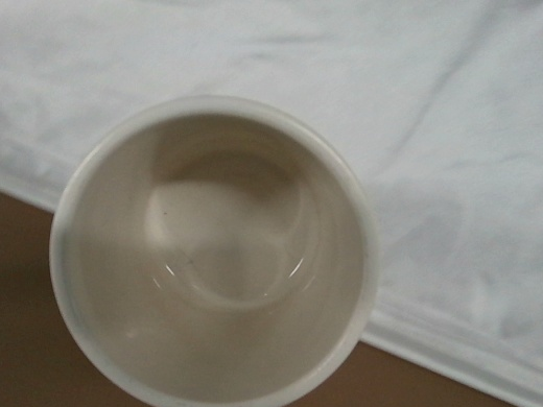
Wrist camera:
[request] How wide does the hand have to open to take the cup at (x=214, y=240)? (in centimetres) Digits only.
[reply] 10.2
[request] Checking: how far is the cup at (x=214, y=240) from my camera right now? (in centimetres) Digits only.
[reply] 20.6
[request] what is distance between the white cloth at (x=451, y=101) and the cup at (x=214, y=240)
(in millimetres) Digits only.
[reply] 237
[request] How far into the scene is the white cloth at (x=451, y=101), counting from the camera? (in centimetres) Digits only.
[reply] 31.7
